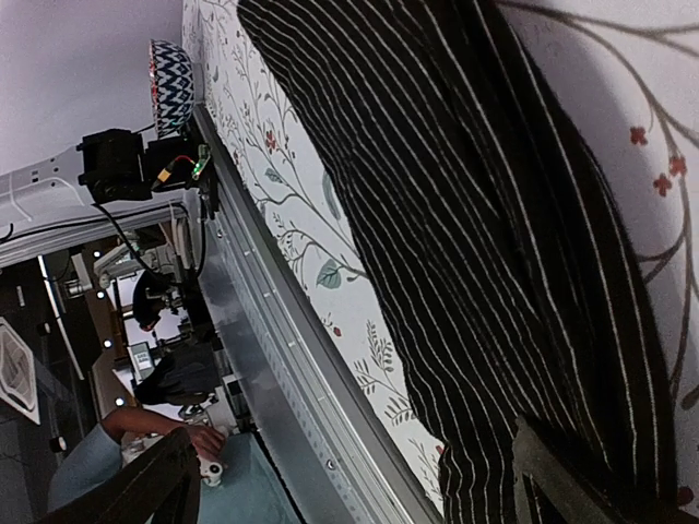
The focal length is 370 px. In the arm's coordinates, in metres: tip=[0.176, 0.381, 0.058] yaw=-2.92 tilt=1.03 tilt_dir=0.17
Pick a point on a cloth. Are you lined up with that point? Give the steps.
Cloth: pixel (476, 199)
Going straight down, the gripper lands at: (448, 401)
Error right in the image ≈ 0.000 m
Error up in the image ≈ 0.065 m
Image right, in the arm's axes = (cos(yaw), sin(yaw)) = (cos(-2.92), sin(-2.92)) = (-0.976, -0.220)
Image up, in the arm's axes = (-sin(yaw), cos(yaw)) = (0.220, -0.976)
Move = error right × image right + error up × image up = 0.000 × (-0.976, -0.220) + 0.065 × (0.220, -0.976) = (0.014, -0.063) m
Goal = tip + move = (0.176, 0.381) + (0.014, -0.063) = (0.190, 0.318) m
Length of the move = √(0.014² + (-0.063)²) = 0.065 m
Lined up (within 0.02 m)? 0.065 ≥ 0.02, so no
